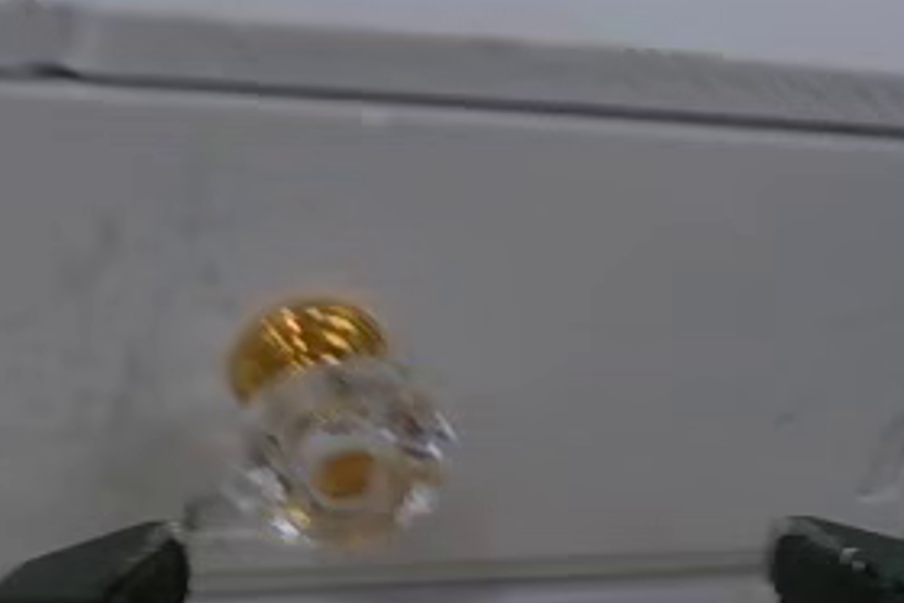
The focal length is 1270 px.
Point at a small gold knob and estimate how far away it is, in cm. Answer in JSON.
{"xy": [308, 333], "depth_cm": 10.9}
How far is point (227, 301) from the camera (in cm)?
10.8
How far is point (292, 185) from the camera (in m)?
0.104
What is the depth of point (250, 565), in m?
0.125
